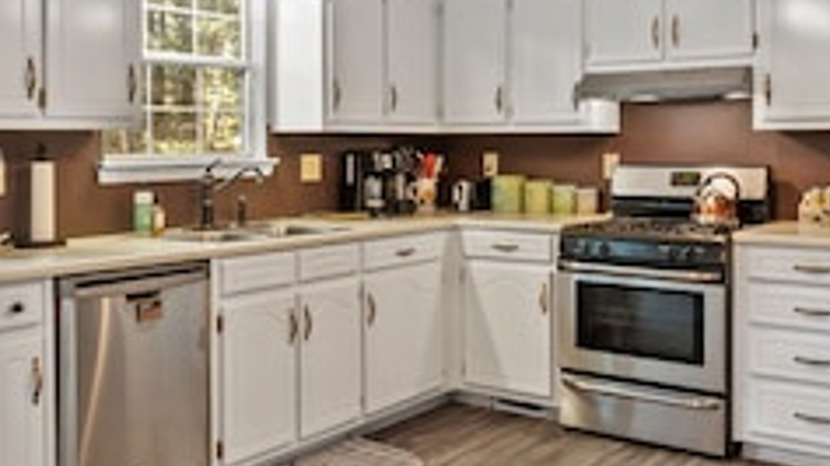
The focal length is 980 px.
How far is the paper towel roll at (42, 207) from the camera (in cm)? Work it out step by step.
Edges: (42, 158), (42, 245)
Actual size ≈ 30.9 cm
Size in pixels = 245 - 158 = 87 px
Depth = focal length * actual size / size in pixels = 980 * 30.9 / 87 = 348.1 cm
